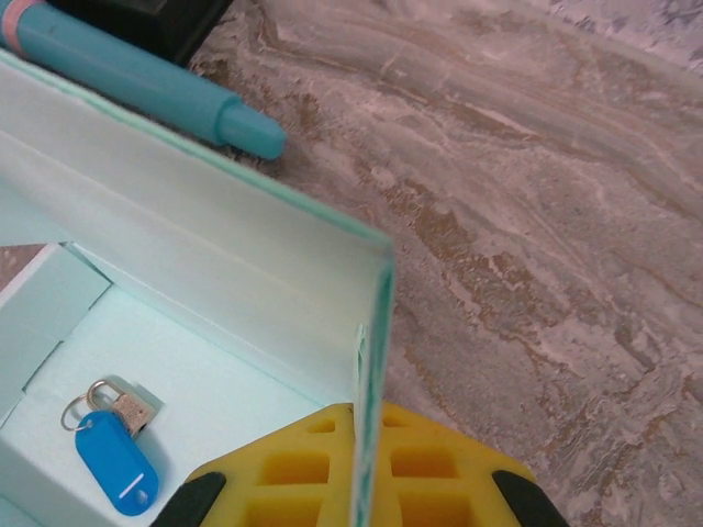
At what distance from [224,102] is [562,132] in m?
0.22

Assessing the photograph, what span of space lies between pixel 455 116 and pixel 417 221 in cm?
8.5

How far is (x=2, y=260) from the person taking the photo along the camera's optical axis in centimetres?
22.6

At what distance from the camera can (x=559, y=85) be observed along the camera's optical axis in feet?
0.98

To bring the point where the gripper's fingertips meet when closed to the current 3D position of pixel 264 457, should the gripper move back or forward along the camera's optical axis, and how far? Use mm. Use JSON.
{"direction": "back", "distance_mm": 24}

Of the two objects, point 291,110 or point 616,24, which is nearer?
point 291,110

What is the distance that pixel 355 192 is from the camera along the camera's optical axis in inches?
10.02

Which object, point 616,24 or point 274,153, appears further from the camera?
point 616,24

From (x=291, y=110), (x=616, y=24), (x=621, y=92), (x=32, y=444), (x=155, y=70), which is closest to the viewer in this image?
(x=32, y=444)

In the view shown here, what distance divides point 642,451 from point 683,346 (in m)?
0.06

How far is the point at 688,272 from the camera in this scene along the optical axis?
245mm

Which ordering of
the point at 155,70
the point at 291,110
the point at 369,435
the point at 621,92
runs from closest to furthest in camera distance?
the point at 369,435 < the point at 155,70 < the point at 291,110 < the point at 621,92

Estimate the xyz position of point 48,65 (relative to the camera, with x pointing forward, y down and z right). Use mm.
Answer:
(257, -120, -184)

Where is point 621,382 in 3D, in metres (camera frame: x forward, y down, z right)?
(0.218, 0.061, 0.137)

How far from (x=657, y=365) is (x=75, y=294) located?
0.29 meters

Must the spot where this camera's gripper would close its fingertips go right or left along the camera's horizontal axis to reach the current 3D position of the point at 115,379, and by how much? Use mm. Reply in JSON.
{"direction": "left", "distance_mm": 112}

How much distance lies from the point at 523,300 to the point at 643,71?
0.21 meters

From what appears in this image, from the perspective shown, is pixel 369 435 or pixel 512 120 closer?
pixel 369 435

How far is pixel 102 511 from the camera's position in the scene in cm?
17.8

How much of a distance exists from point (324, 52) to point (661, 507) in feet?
1.06

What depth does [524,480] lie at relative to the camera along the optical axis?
0.06 meters

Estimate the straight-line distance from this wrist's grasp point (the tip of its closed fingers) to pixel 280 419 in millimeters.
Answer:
111

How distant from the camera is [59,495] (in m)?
0.18

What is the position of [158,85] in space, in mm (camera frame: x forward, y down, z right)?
(242, -102, -110)

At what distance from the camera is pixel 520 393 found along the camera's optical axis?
0.698ft

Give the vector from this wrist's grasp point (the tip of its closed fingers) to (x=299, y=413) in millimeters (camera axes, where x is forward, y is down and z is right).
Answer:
(100, 32, -25)

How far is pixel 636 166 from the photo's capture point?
27.5 cm
